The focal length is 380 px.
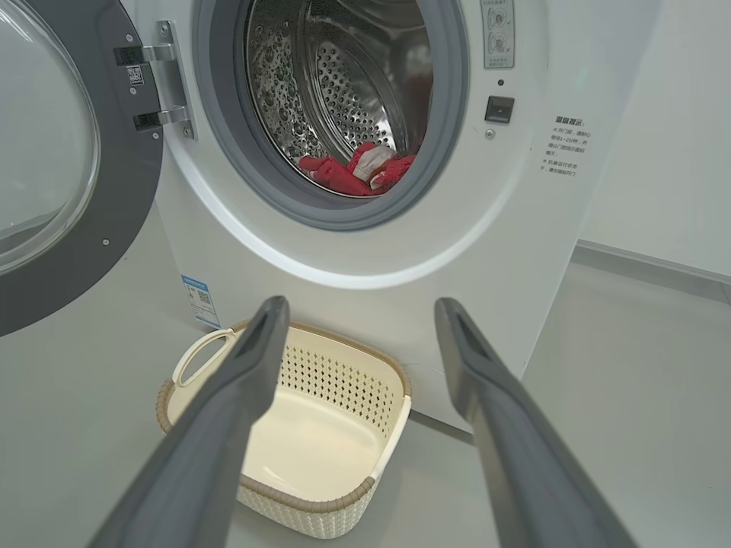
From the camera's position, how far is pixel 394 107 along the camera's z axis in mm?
672

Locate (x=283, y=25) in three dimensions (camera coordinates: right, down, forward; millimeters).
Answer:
(-138, -418, 615)

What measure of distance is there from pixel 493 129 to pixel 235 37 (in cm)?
31.5

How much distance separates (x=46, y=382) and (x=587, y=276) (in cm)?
110.6

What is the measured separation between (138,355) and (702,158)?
110.7cm

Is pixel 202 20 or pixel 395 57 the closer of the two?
pixel 202 20

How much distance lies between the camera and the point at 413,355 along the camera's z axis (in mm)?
486

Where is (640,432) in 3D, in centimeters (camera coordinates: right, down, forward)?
(40.9, 23.7, 56.8)

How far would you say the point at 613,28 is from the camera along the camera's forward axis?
0.801 ft

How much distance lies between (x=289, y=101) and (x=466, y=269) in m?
0.473

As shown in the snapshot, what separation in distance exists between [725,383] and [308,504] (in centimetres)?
74.3

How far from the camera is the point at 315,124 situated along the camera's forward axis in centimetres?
68.5

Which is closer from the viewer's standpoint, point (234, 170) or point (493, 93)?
point (493, 93)

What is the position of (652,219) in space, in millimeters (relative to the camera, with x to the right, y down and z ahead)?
(611, -116, 815)

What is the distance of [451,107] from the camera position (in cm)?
32.4

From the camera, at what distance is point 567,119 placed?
11.12 inches

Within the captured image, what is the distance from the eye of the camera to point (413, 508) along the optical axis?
0.463m

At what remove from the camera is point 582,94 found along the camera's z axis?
27.0 cm

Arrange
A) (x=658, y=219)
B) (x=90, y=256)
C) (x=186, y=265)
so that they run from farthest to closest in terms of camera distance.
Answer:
(x=658, y=219) → (x=186, y=265) → (x=90, y=256)

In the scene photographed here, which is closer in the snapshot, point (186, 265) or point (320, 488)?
point (320, 488)

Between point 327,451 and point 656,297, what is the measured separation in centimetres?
78.5

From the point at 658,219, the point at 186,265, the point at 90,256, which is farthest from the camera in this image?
the point at 658,219

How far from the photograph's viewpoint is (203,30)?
1.253ft
